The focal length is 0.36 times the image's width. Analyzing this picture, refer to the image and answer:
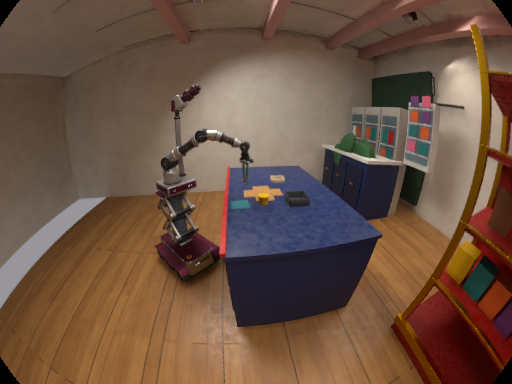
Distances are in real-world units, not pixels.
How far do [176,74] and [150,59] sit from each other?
0.748 metres

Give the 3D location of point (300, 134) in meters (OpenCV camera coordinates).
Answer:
(0.921, -1.190, 3.595)

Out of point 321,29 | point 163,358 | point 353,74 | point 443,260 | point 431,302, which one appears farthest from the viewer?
point 353,74

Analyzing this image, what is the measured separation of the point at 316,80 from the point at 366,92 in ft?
4.472

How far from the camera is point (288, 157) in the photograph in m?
3.754

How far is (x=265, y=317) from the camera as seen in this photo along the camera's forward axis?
114.2 centimetres

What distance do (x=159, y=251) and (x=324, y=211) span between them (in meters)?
1.664

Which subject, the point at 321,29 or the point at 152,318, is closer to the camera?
the point at 152,318

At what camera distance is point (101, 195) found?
11.474 ft

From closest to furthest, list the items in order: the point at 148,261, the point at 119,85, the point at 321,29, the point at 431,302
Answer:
the point at 431,302 < the point at 148,261 < the point at 321,29 < the point at 119,85

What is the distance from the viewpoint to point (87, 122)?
109.95 inches

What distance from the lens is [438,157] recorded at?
79.48 inches

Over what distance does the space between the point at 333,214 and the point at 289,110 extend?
2808 mm

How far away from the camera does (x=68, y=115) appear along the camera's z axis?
8.450 feet

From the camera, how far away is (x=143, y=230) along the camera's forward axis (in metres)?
2.385

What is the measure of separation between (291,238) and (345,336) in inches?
39.41

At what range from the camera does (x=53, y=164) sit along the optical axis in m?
2.393

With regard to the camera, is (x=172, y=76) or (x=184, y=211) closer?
(x=184, y=211)

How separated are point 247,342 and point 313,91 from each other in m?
4.089

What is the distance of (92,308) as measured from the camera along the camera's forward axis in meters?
1.015

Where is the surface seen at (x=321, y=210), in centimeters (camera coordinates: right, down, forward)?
(48.2, 13.6, 128.8)

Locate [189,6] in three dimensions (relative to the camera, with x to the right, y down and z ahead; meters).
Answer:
(-0.994, -2.771, 1.596)
